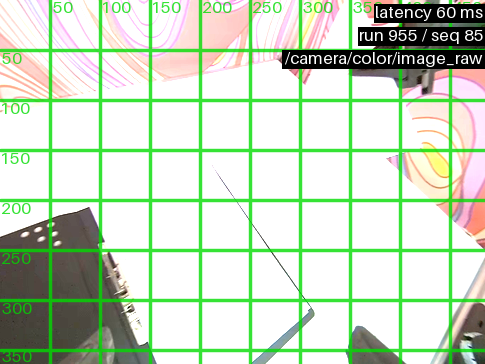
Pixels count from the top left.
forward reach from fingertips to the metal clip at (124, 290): 172mm.
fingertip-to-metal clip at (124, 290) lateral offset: 133mm to the left.
